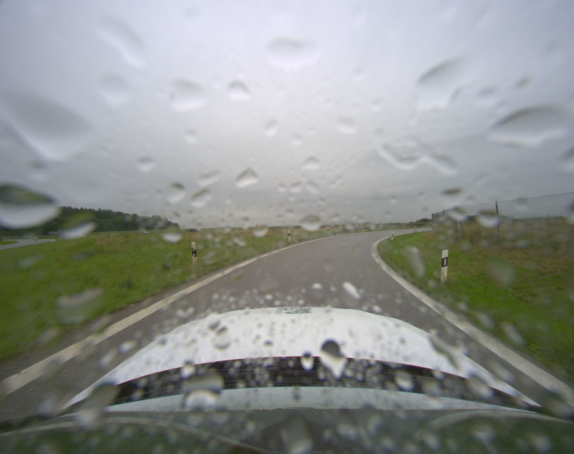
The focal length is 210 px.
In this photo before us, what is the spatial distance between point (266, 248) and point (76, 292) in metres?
8.69

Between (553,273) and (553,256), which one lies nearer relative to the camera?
(553,273)

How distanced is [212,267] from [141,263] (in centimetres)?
370

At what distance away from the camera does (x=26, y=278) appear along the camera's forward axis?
616 cm

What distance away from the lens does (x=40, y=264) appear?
8.18m

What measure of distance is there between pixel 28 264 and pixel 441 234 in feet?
68.5

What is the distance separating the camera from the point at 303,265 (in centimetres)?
821

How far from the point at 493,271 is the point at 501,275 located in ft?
1.05

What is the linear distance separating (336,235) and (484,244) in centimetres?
1692

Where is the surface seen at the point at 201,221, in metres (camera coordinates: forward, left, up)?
(7.17, 2.99, 0.15)

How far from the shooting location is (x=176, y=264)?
8.83 meters

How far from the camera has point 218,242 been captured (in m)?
16.2

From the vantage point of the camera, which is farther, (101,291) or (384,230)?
(384,230)

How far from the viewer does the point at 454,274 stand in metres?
6.74

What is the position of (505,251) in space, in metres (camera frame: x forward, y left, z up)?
(7.44, -7.44, -0.90)

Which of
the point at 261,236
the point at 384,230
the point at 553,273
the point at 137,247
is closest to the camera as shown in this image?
the point at 553,273

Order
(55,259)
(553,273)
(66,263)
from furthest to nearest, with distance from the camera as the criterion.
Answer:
1. (55,259)
2. (66,263)
3. (553,273)

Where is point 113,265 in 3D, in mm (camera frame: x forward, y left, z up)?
(7893, 6511, -1436)

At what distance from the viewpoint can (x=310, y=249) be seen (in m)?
13.1

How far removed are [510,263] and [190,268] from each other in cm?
989

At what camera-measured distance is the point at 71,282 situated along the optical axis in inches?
229

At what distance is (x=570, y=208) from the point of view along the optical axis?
18.8 ft

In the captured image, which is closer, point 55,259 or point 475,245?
point 475,245
